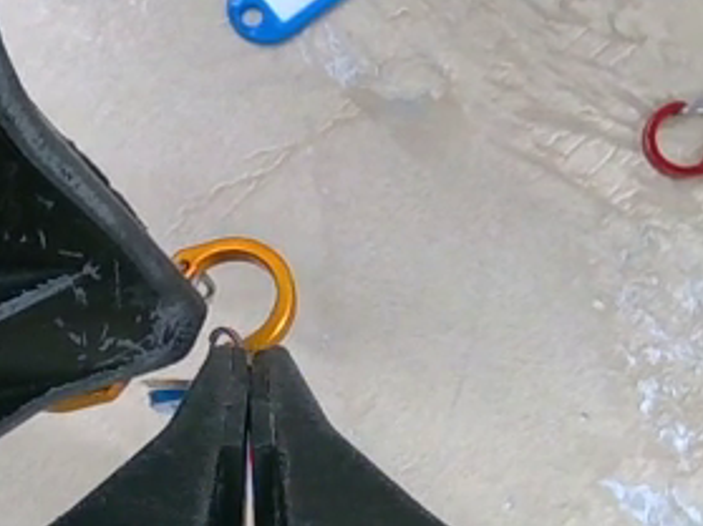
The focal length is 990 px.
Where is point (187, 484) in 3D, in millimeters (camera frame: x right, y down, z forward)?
(-15, 21, 91)

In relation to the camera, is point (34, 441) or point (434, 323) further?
point (434, 323)

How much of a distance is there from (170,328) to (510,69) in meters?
0.173

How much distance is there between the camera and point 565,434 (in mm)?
280

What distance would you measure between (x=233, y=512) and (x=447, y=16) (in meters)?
0.228

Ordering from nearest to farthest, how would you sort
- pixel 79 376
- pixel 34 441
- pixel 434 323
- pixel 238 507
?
1. pixel 238 507
2. pixel 79 376
3. pixel 34 441
4. pixel 434 323

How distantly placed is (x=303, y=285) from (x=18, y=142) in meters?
0.180

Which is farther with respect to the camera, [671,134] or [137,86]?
[671,134]

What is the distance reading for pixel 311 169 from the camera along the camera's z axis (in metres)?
0.279

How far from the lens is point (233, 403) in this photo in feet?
0.380

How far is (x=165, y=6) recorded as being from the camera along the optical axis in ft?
0.917

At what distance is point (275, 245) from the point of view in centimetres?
27.5

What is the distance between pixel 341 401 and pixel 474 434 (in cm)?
3.8

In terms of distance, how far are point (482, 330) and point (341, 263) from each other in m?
0.044

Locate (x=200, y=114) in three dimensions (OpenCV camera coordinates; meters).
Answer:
(-0.043, -0.042, 0.277)

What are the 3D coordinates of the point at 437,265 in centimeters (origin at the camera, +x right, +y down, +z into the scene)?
(2.3, 0.1, 28.1)

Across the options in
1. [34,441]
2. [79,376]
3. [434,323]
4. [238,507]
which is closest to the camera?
[238,507]

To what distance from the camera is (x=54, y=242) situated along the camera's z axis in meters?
0.121

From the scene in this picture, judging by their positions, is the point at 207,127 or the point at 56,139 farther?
the point at 207,127

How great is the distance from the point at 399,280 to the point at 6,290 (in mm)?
169

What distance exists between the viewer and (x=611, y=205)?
0.956ft

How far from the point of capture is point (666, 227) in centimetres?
29.3

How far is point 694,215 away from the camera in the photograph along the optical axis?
0.295 meters
